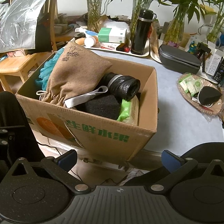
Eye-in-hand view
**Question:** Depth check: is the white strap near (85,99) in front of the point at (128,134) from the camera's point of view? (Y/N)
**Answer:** N.

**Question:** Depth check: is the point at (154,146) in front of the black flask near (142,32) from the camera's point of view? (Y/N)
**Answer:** Y.

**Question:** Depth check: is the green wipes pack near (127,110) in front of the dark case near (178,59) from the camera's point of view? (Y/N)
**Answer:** Y.

